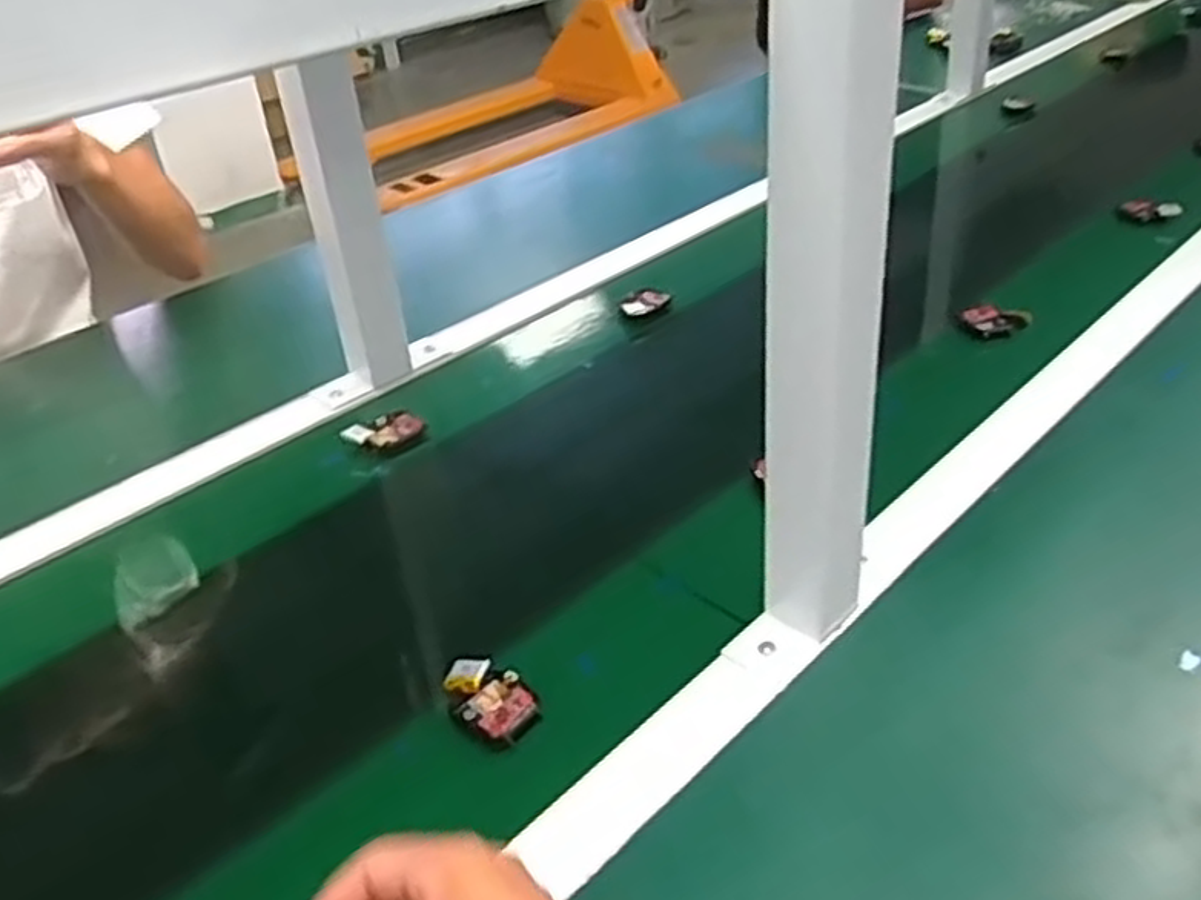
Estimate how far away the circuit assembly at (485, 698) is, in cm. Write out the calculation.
Edges: (452, 663), (525, 735)
Physical size ≈ 5.5 cm
Size in pixels = √((525 - 452)² + (735 - 663)²) = 103 px
Focal length ≈ 1000 px
Depth = focal length × physical size / size in pixels = 1000 × 5.5 / 103 = 53.4 cm
